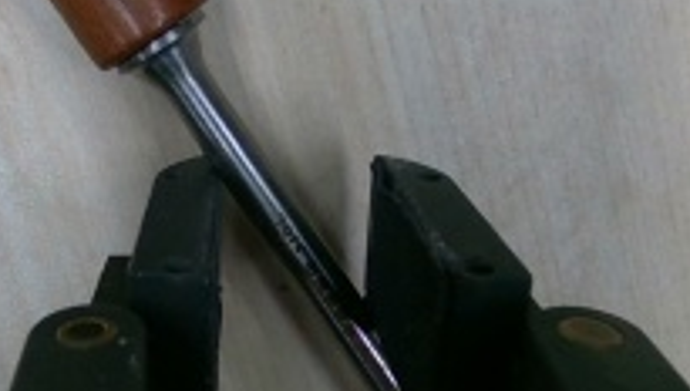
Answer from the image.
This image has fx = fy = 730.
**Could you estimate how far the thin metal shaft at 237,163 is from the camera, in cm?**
9.0 centimeters.

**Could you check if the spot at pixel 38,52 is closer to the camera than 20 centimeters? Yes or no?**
Yes.

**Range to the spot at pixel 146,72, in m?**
0.095 meters.

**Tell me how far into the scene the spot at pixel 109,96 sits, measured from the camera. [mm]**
107 millimeters.

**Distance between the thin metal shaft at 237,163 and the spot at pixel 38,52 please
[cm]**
3.9 centimeters.

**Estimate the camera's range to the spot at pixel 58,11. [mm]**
96 millimeters.

